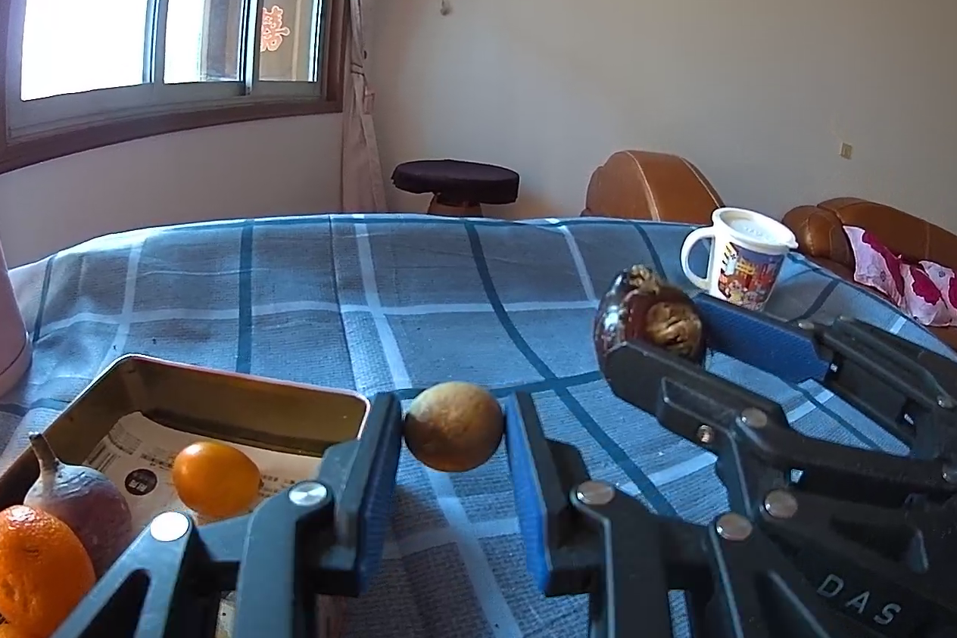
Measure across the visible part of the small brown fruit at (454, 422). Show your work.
Actual span ≈ 2.5 cm
Edge pixels: (454, 381), (454, 473)
Apparent span = 473 - 381 = 92 px
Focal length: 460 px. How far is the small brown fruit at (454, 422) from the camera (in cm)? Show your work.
Depth = focal length · actual span / apparent span = 460 · 2.5 / 92 = 12.5 cm
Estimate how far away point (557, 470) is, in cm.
8.9
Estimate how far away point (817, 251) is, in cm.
185.9
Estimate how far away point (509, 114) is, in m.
2.362
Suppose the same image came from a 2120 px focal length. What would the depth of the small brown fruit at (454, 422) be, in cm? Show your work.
Depth = focal length · actual span / apparent span = 2120 · 2.5 / 92 = 57.6 cm
